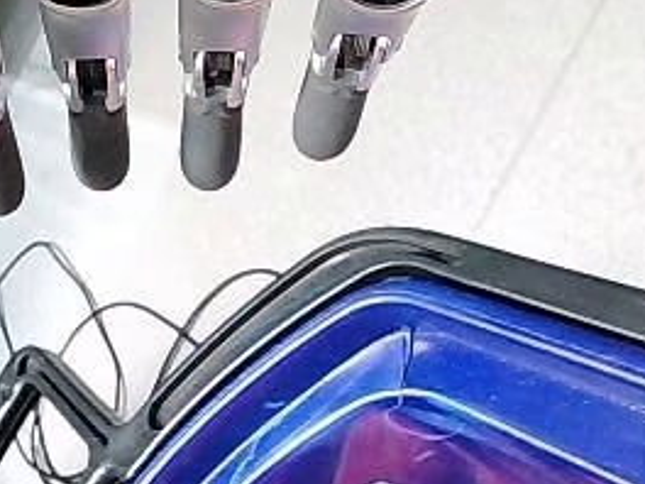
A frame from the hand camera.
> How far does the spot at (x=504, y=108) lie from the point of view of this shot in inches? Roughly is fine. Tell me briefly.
Somewhere near 28 inches.
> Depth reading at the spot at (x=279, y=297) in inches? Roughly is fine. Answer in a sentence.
It's roughly 8 inches from the lens.
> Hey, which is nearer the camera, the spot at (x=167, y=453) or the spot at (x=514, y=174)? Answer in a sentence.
It's the spot at (x=167, y=453).
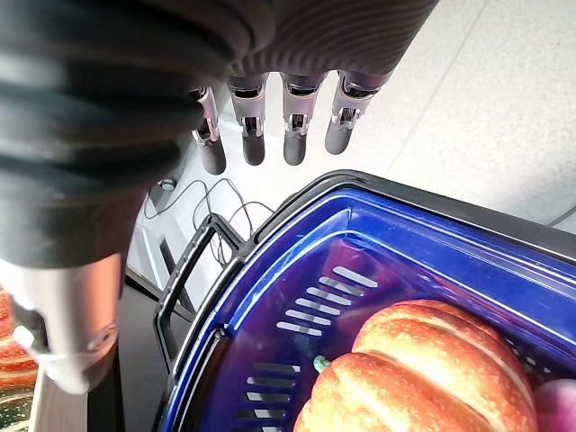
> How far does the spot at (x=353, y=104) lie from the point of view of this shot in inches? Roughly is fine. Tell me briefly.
Somewhere near 5 inches.
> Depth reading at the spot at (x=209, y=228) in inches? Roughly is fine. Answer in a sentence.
It's roughly 11 inches from the lens.
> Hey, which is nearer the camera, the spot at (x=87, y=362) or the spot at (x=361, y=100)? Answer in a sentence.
It's the spot at (x=87, y=362).
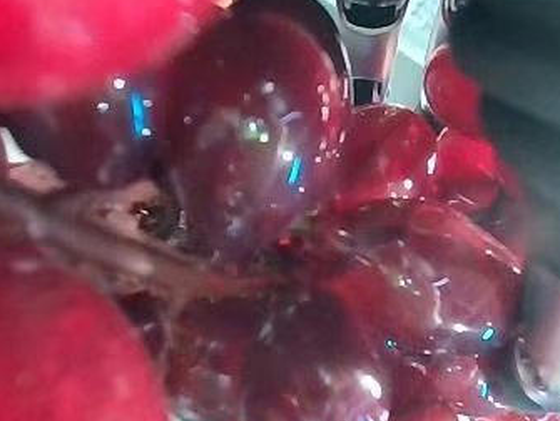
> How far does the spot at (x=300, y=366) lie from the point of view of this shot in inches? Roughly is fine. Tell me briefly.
Somewhere near 3 inches.
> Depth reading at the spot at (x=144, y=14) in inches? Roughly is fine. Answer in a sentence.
It's roughly 2 inches from the lens.
